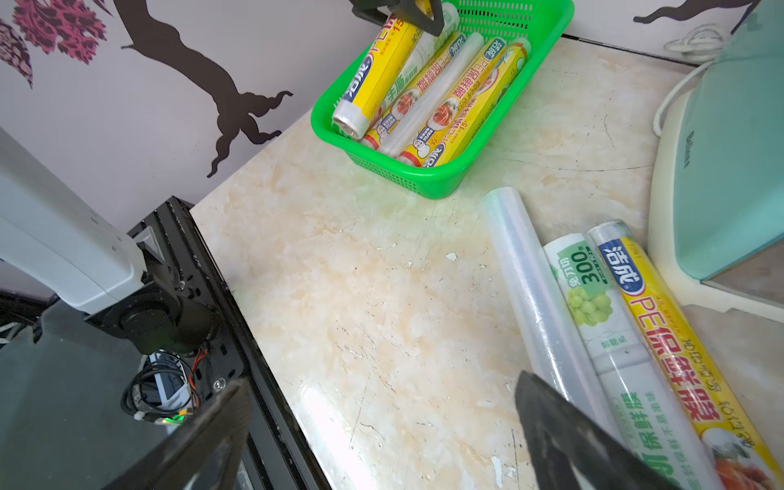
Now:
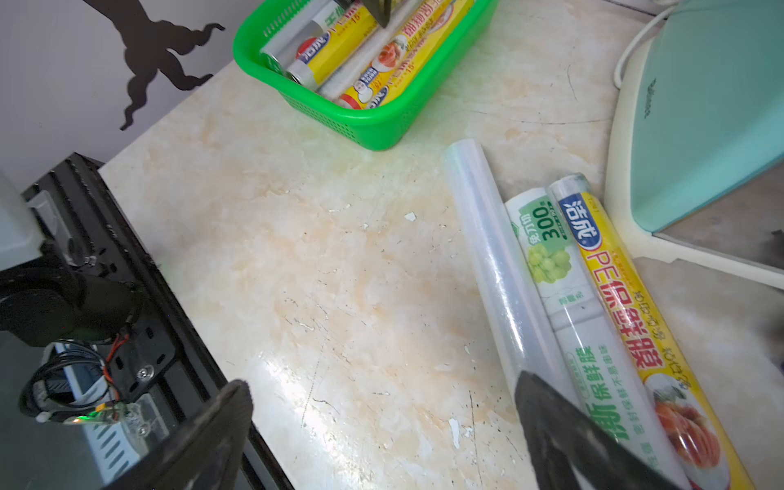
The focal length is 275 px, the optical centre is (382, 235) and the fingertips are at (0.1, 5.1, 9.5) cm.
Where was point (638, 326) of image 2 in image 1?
[690, 376]
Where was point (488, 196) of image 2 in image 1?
[527, 239]
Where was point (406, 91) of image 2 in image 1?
[464, 150]
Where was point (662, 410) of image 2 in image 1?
[724, 469]
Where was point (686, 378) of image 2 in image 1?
[748, 436]
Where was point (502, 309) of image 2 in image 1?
[542, 348]
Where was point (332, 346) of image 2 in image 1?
[378, 374]
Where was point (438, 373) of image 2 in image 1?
[480, 408]
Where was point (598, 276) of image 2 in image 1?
[643, 321]
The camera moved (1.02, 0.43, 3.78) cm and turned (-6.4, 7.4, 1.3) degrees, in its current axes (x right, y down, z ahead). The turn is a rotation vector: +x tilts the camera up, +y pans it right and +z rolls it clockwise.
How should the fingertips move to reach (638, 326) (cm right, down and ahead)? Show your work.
Same point in image 1: (690, 376)
Lens distortion: small
With the camera's turn undone = (690, 376) rotated by (6.4, -7.4, -1.3) degrees = (611, 320)
Parallax in x = 611 − 638 = -27 px
Pixels from centre = 611 − 382 = 229 px
Depth = (focal length × move right − pixels from centre × move ahead) / parallax = (275 × 1.02 − 229 × 3.78) / (-27) = (280.5 − 865.62) / (-27) = -585.12 / (-27) = 21.7 cm
Right of the camera ≈ 20.3 cm
Down from the camera ≈ 6.7 cm
From the fingertips = (right, down, depth) − fingertips = (20.3, 6.7, 21.7) − (0.1, 5.1, 9.5) = (20.2, 1.6, 12.2) cm
Between the fingers? no
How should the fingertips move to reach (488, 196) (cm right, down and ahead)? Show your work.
Same point in image 1: (527, 239)
Lens distortion: small, but non-square pixels can throw off triangulation
Depth ≈ 28.2 cm
Right of the camera ≈ 11.0 cm
Down from the camera ≈ -3.8 cm
From the fingertips = (right, down, depth) − fingertips = (11.0, -3.8, 28.2) − (0.1, 5.1, 9.5) = (10.9, -8.9, 18.7) cm
Between the fingers? no
